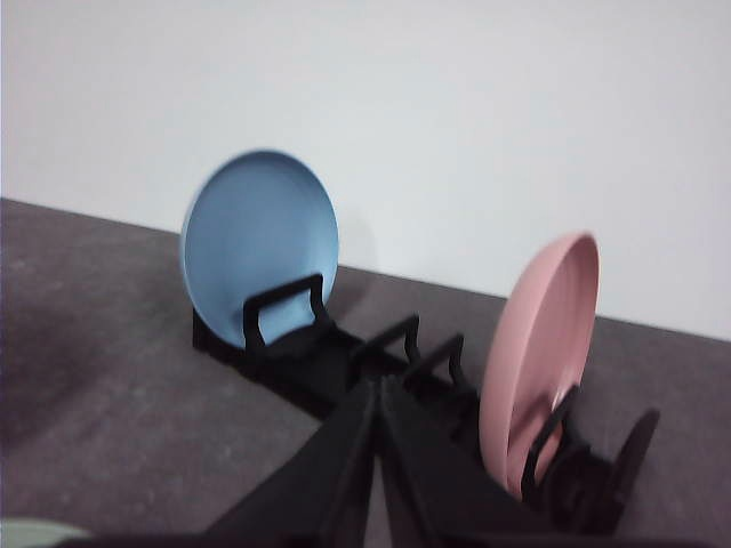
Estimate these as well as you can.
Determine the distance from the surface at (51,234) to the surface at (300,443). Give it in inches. 21.7in
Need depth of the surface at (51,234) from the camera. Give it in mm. 744mm
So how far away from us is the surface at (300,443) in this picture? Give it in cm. 42.2cm
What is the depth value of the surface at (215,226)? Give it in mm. 477mm
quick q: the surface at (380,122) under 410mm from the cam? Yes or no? no
